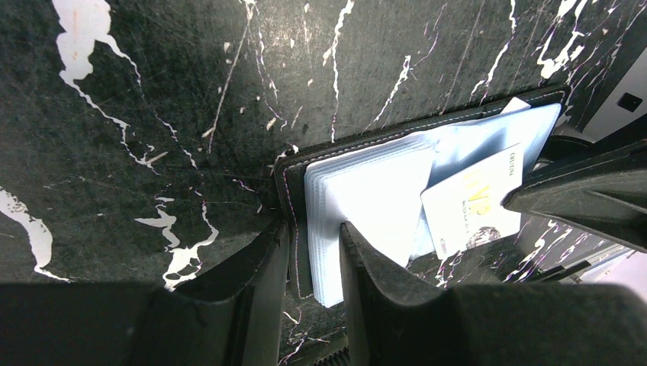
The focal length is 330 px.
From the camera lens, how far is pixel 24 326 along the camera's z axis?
31 mm

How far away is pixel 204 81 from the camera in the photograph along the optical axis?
0.316 ft

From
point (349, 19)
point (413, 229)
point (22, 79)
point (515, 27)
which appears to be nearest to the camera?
point (22, 79)

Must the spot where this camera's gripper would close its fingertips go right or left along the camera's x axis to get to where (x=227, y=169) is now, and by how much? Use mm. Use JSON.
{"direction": "left", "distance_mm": 31}

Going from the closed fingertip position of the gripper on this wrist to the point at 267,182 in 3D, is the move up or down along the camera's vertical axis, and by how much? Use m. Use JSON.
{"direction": "up", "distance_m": 0.019}

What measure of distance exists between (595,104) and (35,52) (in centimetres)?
27.0

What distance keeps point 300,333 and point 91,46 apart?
22.5 centimetres

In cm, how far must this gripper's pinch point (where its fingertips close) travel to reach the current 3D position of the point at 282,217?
1.4

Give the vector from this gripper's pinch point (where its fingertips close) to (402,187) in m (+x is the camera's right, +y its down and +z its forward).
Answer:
(0.041, -0.017, 0.001)

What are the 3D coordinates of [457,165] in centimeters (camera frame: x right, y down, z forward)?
(7.0, -1.1, 16.4)

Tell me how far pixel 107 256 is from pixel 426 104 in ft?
0.464

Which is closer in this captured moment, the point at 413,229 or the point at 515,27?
the point at 515,27

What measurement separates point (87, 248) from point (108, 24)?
0.080m

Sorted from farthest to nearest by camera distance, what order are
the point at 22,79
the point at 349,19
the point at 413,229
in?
the point at 413,229
the point at 349,19
the point at 22,79

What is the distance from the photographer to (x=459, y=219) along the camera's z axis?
0.188 metres

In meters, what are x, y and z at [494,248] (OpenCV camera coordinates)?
(0.164, 0.058, 0.304)

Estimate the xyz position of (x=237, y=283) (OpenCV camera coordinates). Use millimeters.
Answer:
(-19, 23, 78)

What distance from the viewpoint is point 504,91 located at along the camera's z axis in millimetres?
157

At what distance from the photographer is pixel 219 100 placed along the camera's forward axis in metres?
0.102

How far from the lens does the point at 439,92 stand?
14.0 centimetres

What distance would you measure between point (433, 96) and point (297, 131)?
0.203 ft

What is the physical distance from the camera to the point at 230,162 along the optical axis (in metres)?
0.119

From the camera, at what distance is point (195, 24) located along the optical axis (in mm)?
86

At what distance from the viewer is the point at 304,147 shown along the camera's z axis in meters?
0.129

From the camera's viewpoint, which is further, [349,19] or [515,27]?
[515,27]

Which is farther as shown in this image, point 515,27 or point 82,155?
point 515,27

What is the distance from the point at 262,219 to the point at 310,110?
2.15 inches
